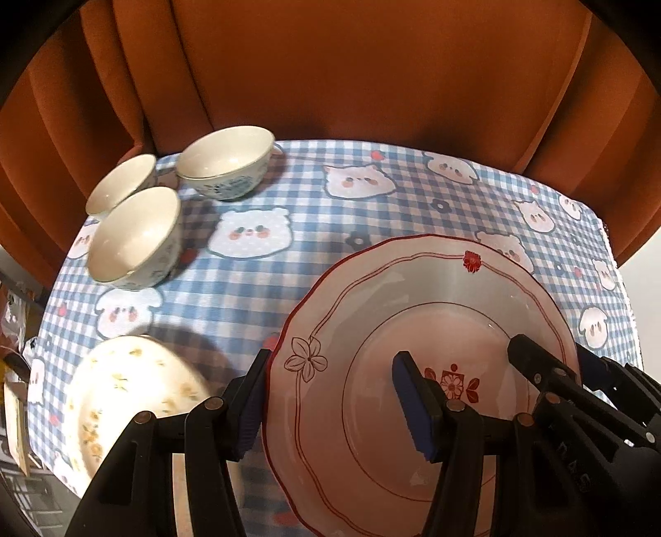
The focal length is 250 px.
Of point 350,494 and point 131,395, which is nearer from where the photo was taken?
point 350,494

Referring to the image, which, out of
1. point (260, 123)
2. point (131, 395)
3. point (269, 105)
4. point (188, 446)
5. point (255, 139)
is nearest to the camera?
point (188, 446)

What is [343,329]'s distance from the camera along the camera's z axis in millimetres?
122

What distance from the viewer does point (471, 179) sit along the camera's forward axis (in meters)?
0.364

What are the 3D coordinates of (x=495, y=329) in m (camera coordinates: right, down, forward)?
(0.101, 0.025, 0.134)

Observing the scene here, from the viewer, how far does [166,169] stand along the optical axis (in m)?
0.343

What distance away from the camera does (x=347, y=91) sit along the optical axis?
0.294 m

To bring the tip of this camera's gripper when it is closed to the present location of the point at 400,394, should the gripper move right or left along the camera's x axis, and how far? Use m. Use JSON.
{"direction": "right", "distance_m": 0.030}

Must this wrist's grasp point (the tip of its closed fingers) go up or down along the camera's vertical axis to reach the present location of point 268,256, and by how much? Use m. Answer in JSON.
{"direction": "up", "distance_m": 0.069}

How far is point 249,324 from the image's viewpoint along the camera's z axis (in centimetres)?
22.7

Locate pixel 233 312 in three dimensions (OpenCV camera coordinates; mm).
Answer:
(-97, 23, 231)

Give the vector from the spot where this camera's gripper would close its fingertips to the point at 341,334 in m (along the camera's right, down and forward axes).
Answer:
(0.004, -0.012, -0.009)

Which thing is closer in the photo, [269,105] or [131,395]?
[131,395]

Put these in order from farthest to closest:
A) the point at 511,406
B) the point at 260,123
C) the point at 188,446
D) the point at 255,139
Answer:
the point at 260,123, the point at 255,139, the point at 511,406, the point at 188,446

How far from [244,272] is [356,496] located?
0.224 metres

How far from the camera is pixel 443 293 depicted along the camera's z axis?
0.139 meters

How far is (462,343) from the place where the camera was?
0.133m

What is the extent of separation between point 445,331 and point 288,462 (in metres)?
0.108

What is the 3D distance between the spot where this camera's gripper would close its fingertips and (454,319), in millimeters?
74

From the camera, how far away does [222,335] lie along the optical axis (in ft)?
0.722

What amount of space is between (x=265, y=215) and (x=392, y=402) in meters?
0.253

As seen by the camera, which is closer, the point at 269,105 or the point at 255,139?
the point at 255,139

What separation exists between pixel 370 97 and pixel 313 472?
0.432 metres

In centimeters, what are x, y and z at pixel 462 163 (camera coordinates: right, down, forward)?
(22.8, -22.2, 37.0)

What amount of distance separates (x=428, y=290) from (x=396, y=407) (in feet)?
0.220

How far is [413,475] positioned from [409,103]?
0.444m

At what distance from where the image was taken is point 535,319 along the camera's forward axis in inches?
4.65
